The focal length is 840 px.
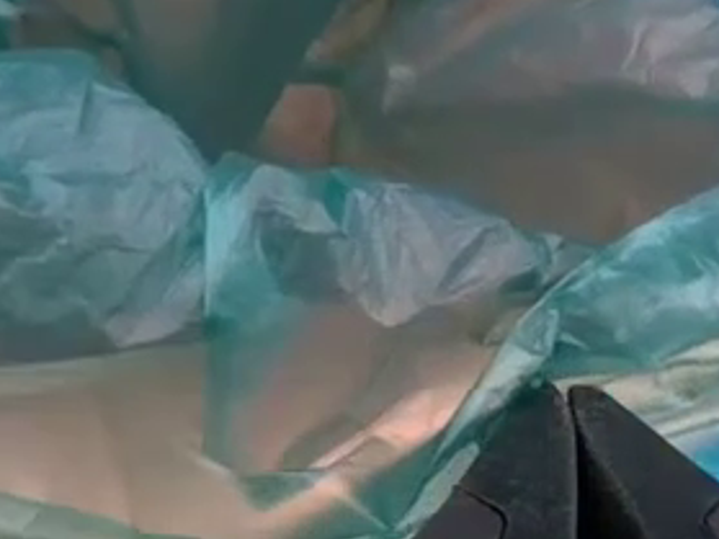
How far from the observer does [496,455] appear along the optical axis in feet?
0.266

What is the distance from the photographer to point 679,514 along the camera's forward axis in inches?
2.61

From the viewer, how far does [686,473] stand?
74 millimetres

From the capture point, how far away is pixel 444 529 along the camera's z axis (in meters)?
0.067

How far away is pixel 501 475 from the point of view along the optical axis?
3.00 inches
